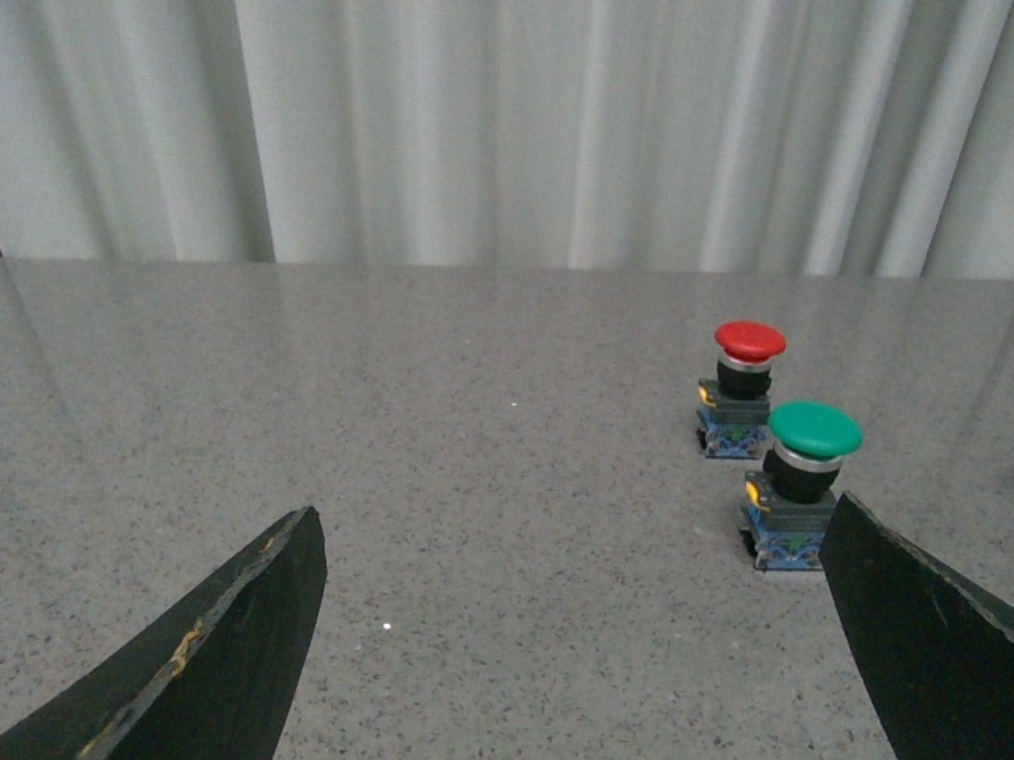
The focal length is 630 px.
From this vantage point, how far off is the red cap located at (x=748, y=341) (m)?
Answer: Estimated at 0.350m.
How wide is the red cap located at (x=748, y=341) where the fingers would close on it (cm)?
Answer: 3.6cm wide.
